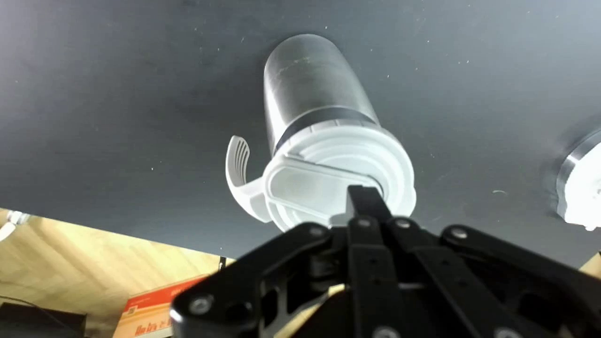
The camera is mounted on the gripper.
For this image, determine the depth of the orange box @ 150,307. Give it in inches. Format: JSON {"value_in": 59.9}
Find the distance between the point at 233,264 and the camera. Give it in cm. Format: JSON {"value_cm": 10.1}
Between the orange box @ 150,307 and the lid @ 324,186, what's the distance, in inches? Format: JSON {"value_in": 63.0}
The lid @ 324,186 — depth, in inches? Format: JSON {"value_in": 8.0}
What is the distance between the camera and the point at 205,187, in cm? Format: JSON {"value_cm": 47.5}
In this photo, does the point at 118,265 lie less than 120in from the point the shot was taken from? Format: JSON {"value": true}
